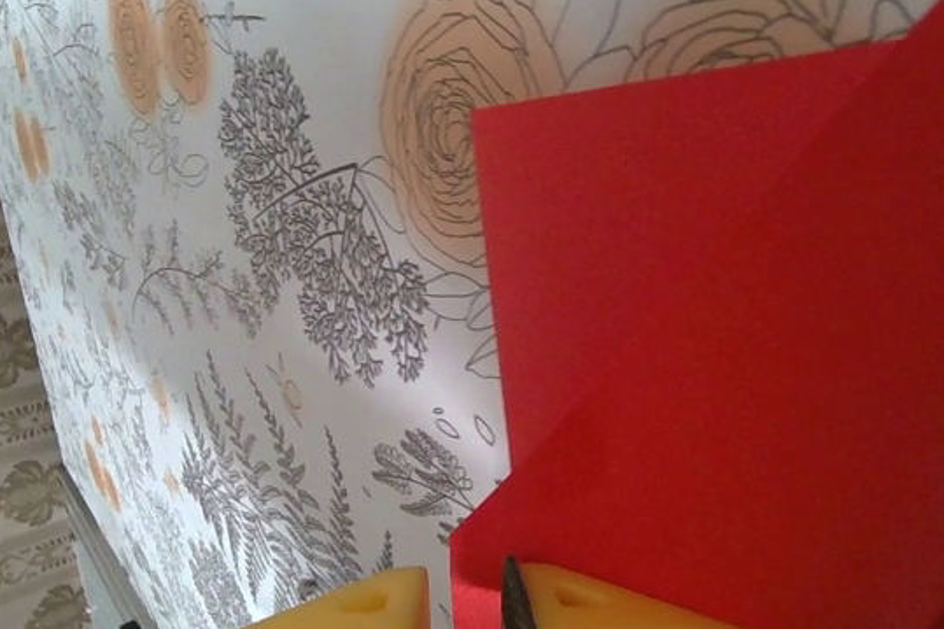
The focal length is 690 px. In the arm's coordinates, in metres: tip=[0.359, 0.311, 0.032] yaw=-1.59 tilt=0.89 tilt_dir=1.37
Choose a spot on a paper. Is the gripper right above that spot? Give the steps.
Paper: at (739, 318)
Going straight down, the gripper lands at: (501, 578)
Error right in the image ~ 0.029 m
Error up in the image ~ 0.043 m
Image right, in the arm's axes = (cos(yaw), sin(yaw)) = (cos(-1.59), sin(-1.59)) = (-0.019, -1.000)
Image up, in the arm's axes = (-sin(yaw), cos(yaw)) = (1.000, -0.019)
Move = error right * image right + error up * image up = 0.029 * (-0.019, -1.000) + 0.043 * (1.000, -0.019) = (0.042, -0.030) m
New position = tip + move = (0.359, 0.311) + (0.042, -0.030) = (0.401, 0.281) m
Length of the move = sqrt(0.042**2 + (-0.030)**2) = 0.052 m
Lined up (within 0.02 m)? 0.052 >= 0.02, so no
